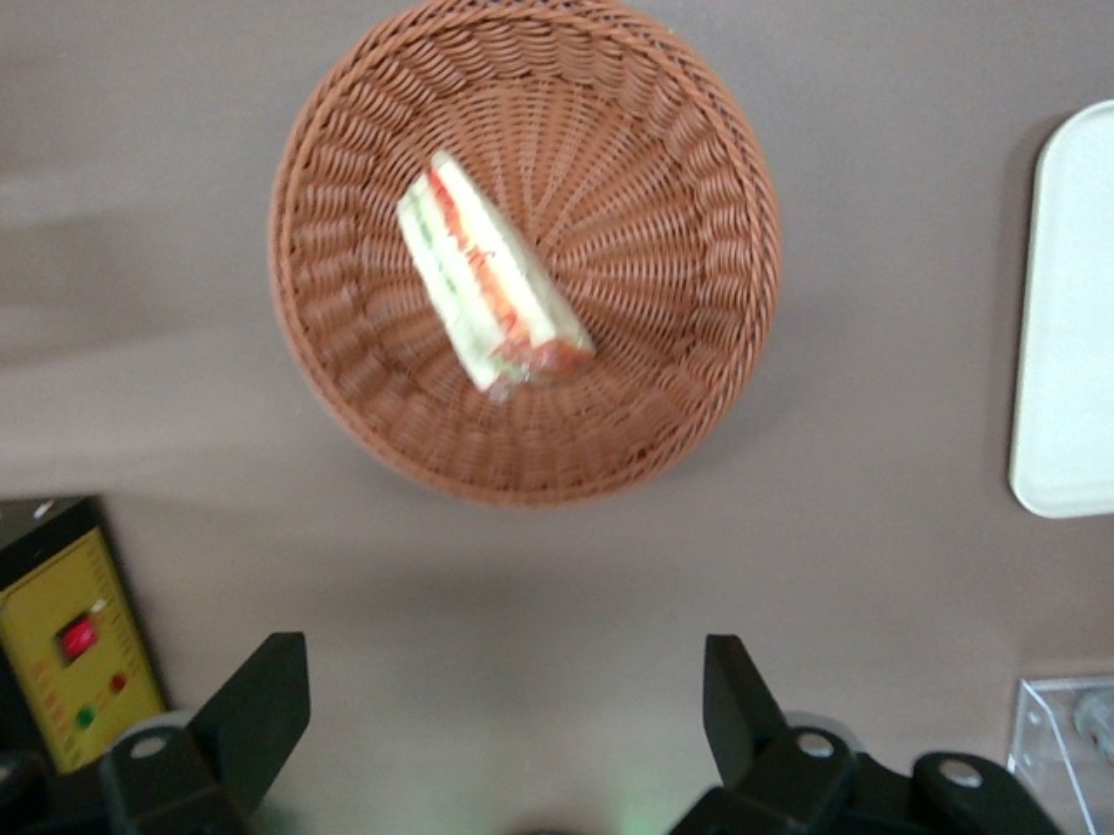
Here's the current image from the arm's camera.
Q1. Camera-to-sandwich range?
A1. 341 millimetres

Q2. Camera-to-yellow panel range?
A2. 465 millimetres

Q3. Camera-to-basket range?
A3. 433 millimetres

Q4. I'd like to know the width of the sandwich.
A4. 58 millimetres

